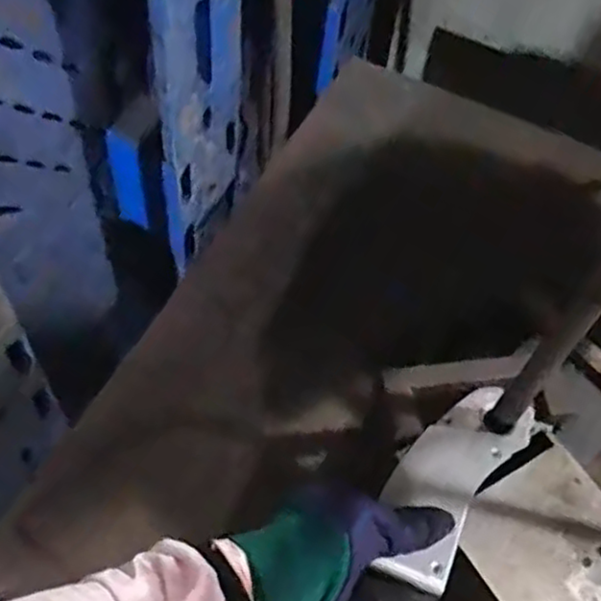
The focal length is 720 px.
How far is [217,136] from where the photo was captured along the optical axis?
0.97 metres

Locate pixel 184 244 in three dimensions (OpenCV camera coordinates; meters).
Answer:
(-0.166, -0.079, 1.034)

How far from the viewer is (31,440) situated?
0.84 metres

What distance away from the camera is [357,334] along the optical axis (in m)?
0.81

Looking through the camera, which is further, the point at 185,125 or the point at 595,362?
the point at 185,125

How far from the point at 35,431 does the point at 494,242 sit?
599 mm

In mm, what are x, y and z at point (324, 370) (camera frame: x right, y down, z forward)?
(26, 75, 765)

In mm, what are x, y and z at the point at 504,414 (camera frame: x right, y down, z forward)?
(146, 82, 508)

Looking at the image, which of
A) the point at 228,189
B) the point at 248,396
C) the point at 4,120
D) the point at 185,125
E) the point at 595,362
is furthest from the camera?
the point at 228,189

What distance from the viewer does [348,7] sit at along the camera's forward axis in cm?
117.1

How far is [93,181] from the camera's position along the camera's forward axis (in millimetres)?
986

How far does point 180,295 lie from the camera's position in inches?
29.01

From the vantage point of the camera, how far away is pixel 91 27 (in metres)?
0.86

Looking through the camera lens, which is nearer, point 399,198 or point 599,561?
point 599,561

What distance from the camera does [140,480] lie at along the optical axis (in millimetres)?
618

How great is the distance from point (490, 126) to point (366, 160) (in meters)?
0.20

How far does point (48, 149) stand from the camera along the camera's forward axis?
88.0 centimetres

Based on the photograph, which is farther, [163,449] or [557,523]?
[163,449]

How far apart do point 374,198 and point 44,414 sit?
46.7cm

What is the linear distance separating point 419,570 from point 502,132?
2.031 ft

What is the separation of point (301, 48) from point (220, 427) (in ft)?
2.85

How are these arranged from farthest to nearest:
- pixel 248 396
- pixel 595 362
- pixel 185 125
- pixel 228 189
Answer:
pixel 228 189 → pixel 185 125 → pixel 248 396 → pixel 595 362

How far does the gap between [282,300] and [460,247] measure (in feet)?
0.81
